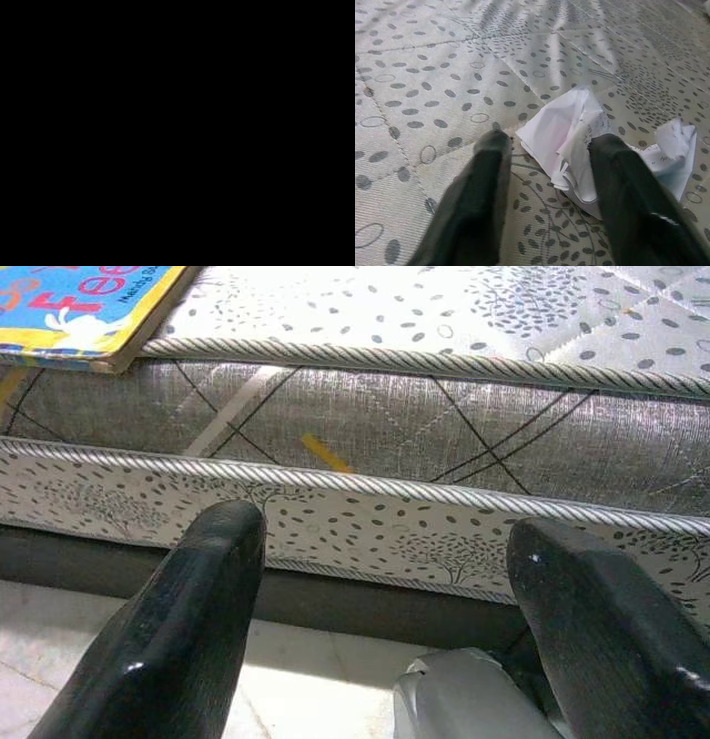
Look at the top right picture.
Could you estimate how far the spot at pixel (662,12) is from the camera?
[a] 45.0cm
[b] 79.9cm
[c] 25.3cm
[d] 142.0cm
a
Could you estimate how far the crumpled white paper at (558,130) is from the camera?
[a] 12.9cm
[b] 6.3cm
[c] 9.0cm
a
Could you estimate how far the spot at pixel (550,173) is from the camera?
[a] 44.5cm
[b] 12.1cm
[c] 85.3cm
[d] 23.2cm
b
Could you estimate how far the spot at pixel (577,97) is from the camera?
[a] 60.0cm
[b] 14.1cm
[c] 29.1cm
b
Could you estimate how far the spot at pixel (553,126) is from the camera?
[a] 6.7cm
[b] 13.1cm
b
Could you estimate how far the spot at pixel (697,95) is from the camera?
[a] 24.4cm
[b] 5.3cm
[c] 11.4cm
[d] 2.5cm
a
